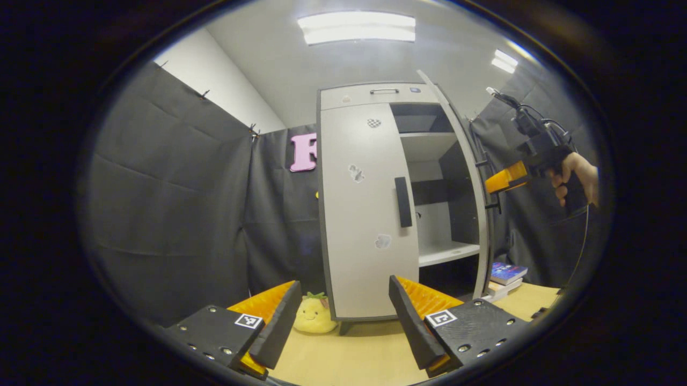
Prompt: Could you tell me how far apart the white shelves seen at [448, 251] and the pale grey shoe cabinet seen at [375, 96] really are, in cm?
Response: 70.7 centimetres

Prompt: So how far away from us is the yellow plush toy seen at [315, 316] in this picture, in cm?
Response: 47.4 centimetres

Prompt: Under 100 centimetres from the camera, the pale grey shoe cabinet seen at [375, 96]?
Response: yep

Prompt: depth from camera for the white shelves seen at [448, 251]
Report lengths in cm.
Response: 50.0 centimetres

Prompt: Looking at this photo, what's the depth of the dark vertical handle seen at [403, 202], in cm?
Response: 42.3 centimetres

